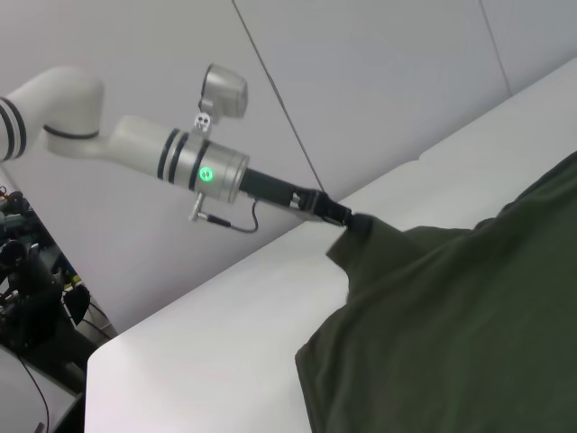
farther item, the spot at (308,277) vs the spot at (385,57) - The spot at (385,57).
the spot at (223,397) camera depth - 53.2cm.
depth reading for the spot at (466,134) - 88.5cm.
